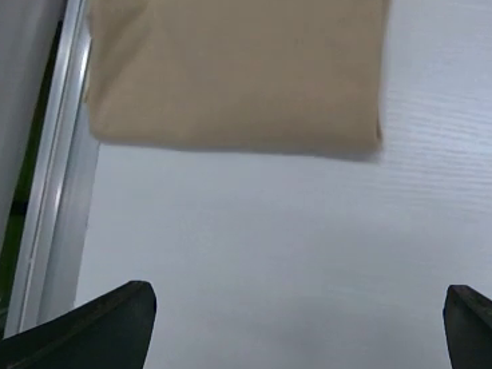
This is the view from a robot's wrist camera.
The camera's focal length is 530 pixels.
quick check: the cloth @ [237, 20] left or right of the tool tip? left
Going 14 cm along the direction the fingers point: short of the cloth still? yes
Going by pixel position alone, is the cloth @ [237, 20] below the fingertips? no
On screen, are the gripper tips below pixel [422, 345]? no
